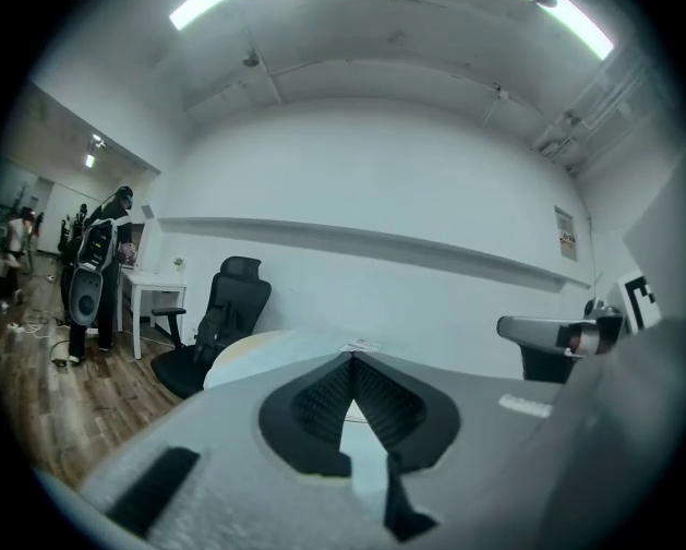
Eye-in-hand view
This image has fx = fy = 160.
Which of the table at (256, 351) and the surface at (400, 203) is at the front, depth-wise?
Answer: The table at (256, 351)
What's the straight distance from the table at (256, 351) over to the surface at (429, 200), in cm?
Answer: 133.5cm
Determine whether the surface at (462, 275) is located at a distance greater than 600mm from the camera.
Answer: Yes
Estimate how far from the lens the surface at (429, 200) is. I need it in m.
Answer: 1.010m
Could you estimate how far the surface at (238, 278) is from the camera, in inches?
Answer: 43.7in
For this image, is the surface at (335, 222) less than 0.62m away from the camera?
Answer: No
